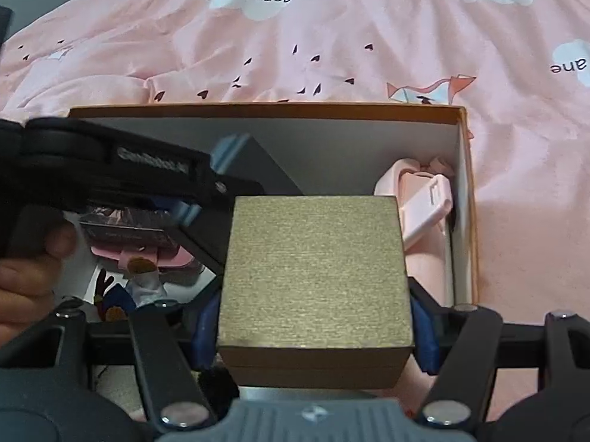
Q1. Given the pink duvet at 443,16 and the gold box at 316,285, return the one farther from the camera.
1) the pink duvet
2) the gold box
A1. 1

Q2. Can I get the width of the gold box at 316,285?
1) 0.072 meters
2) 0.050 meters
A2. 2

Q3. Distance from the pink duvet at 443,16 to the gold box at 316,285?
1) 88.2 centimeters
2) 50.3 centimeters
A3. 2

